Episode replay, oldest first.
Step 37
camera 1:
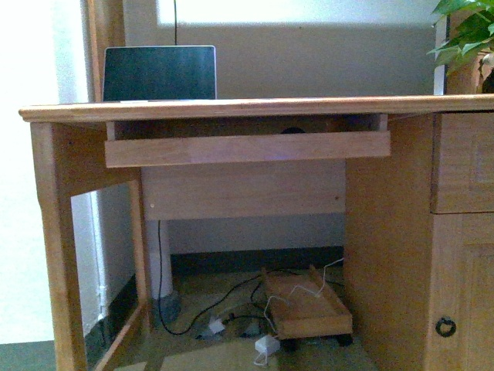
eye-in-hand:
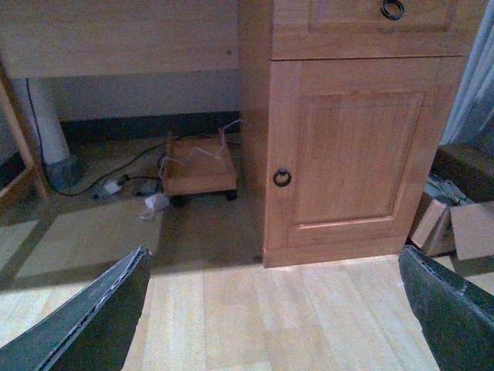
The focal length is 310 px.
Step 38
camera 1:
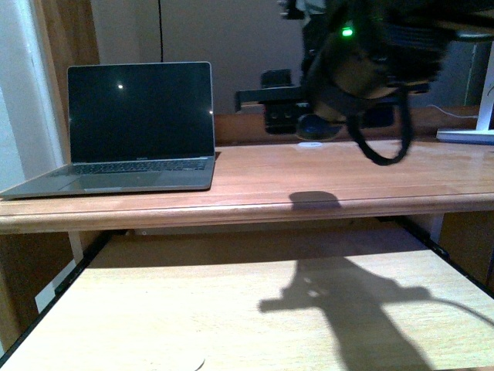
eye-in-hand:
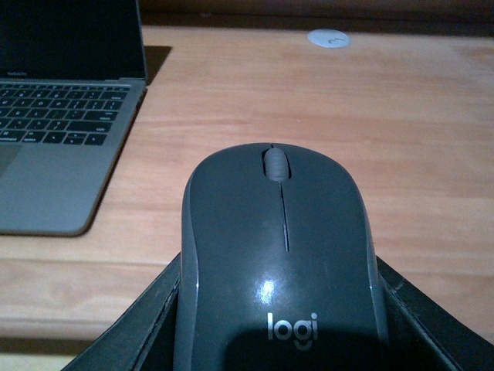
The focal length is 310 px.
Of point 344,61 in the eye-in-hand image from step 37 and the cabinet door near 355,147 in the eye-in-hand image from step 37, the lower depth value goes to point 344,61 in the eye-in-hand image from step 37.
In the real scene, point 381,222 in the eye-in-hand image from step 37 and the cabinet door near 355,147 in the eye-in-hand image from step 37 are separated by 22.7 centimetres, point to point.
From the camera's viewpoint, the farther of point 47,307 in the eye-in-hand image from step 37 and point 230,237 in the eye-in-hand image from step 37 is point 230,237 in the eye-in-hand image from step 37.
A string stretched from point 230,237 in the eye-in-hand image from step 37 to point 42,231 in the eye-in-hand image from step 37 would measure 63.2 centimetres.
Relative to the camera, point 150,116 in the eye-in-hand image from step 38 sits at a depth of 34.1 centimetres.
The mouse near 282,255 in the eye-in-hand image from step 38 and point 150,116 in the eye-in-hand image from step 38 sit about 30.5 centimetres from each other.
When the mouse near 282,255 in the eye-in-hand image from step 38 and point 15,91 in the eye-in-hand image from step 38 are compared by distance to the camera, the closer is the mouse near 282,255 in the eye-in-hand image from step 38.
